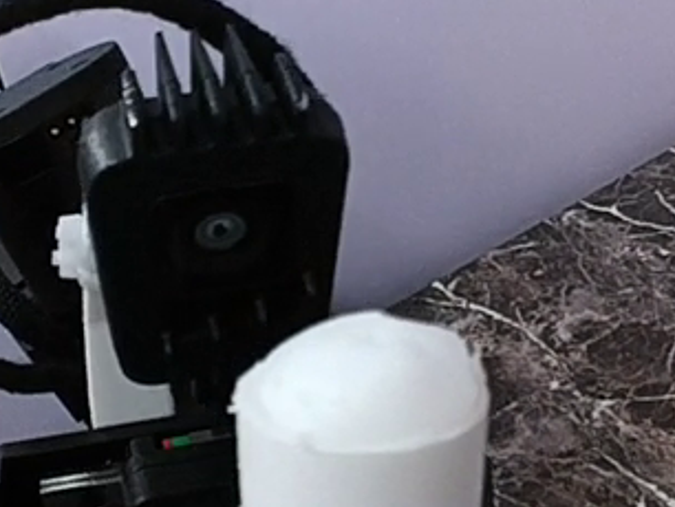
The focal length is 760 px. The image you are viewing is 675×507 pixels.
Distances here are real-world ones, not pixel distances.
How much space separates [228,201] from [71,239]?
0.047 metres

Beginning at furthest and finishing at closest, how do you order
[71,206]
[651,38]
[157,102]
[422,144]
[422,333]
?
[651,38] → [422,144] → [71,206] → [157,102] → [422,333]

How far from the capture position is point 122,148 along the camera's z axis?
91mm

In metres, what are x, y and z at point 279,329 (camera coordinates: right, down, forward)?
(-0.009, 0.012, 0.119)

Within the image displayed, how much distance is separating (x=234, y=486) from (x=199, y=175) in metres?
0.067

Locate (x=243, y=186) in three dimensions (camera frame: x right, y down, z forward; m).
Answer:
(-0.012, -0.009, 0.098)

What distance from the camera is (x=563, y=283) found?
0.585 meters

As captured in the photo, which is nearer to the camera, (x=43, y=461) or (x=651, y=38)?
(x=43, y=461)

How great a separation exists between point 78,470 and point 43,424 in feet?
1.798

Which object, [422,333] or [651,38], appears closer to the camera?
[422,333]

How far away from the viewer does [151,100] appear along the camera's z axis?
0.316 feet

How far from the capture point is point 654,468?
40.2cm

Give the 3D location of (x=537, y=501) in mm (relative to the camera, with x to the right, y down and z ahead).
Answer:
(117, 145, 417)

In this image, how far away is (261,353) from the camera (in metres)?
0.121

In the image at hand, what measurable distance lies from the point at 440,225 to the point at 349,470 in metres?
0.650

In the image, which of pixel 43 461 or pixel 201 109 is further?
pixel 43 461

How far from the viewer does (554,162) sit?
0.716 meters

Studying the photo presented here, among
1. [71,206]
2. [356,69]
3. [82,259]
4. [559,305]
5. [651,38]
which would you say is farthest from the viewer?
[651,38]

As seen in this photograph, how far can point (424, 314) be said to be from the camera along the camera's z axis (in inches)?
24.44

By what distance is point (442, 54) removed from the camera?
637 millimetres

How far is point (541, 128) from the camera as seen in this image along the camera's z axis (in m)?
0.699
